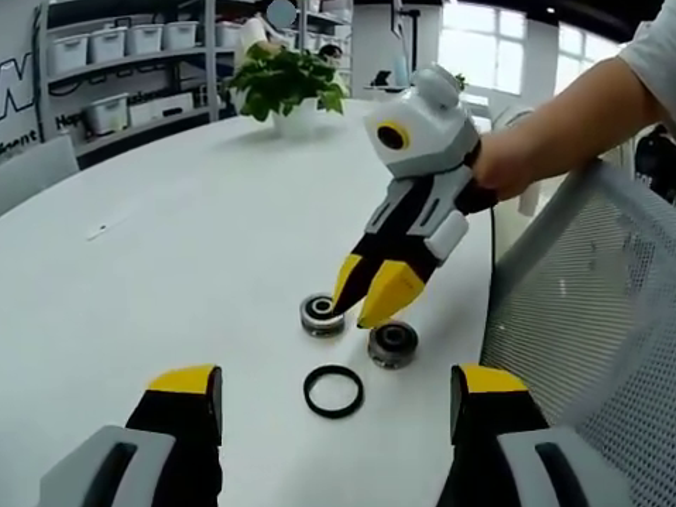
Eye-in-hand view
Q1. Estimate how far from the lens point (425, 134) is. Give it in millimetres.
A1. The depth at point (425, 134) is 191 mm.

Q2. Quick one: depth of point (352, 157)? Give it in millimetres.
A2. The distance from the camera to point (352, 157) is 687 mm.

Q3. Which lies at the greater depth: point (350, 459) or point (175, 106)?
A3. Of point (350, 459) and point (175, 106), the one sitting further away is point (175, 106).

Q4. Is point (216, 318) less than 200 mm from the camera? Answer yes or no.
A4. no

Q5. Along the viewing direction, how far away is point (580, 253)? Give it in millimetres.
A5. Point (580, 253) has a depth from the camera of 218 mm.

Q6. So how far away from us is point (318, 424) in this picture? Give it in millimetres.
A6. Point (318, 424) lies at roughly 194 mm from the camera.

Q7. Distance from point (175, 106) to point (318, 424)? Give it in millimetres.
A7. Point (318, 424) and point (175, 106) sit about 2635 mm from each other.

